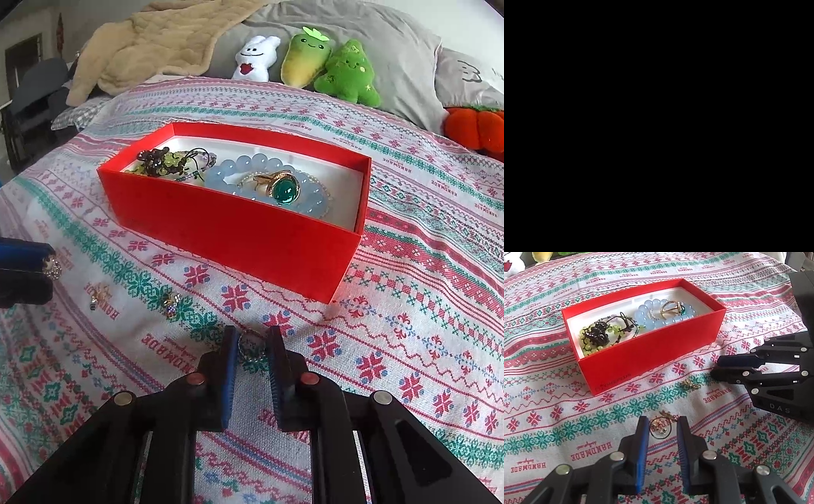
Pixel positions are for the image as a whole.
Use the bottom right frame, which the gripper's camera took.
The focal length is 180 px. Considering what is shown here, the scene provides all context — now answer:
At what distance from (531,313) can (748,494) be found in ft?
1.16

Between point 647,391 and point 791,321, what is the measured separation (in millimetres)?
336

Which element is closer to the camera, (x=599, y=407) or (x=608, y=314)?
(x=599, y=407)

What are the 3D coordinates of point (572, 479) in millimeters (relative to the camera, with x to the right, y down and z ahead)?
(-38, 44, 62)

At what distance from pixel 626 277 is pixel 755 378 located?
1.037ft

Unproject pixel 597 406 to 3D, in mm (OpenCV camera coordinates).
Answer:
(-62, 28, 169)

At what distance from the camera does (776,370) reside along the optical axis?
207mm

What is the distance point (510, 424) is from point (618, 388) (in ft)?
0.43

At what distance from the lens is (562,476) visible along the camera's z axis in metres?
0.06

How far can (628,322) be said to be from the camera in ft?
0.63

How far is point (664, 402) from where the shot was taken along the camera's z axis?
0.580 ft

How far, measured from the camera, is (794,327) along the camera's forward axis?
0.28 m

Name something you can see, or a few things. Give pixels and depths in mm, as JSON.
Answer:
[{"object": "red box", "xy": [646, 357], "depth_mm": 181}]

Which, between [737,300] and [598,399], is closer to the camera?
[598,399]

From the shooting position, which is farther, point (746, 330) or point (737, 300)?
point (737, 300)

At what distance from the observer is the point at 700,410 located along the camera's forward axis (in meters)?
0.17

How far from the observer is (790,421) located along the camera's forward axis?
152 millimetres

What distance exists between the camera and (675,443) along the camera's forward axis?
0.15 meters
